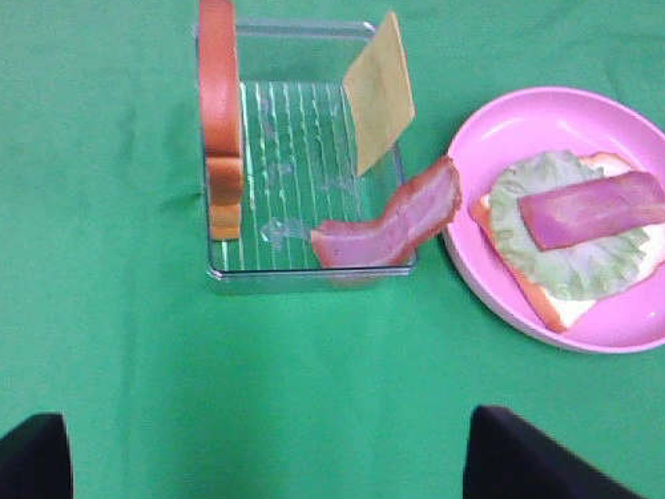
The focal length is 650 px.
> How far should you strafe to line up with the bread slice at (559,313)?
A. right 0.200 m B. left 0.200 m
A
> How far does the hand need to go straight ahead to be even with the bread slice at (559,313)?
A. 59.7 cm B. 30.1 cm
B
